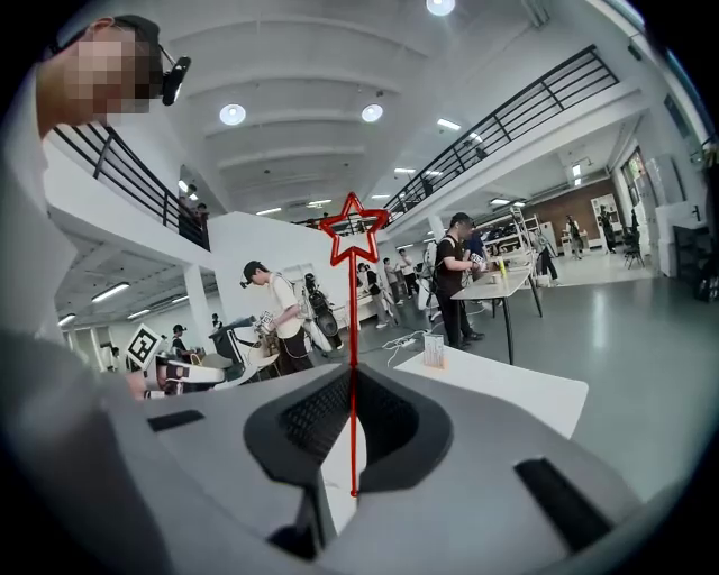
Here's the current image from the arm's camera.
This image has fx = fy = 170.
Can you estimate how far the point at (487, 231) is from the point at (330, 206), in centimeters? 697.2
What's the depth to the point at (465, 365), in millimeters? 589
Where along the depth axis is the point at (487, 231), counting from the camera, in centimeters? 335.6
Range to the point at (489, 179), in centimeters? 261.8
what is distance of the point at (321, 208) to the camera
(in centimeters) 790.0
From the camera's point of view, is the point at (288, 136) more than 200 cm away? yes
